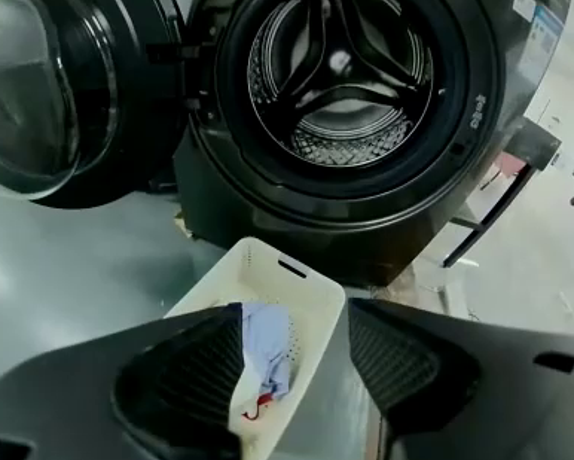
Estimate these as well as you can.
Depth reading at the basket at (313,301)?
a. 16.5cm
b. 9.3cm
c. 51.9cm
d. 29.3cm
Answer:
c. 51.9cm
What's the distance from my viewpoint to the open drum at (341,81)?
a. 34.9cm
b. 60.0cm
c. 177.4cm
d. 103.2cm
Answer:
b. 60.0cm
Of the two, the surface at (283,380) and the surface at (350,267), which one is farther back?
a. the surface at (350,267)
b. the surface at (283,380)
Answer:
a. the surface at (350,267)
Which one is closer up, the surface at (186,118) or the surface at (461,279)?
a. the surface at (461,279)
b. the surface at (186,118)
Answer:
b. the surface at (186,118)
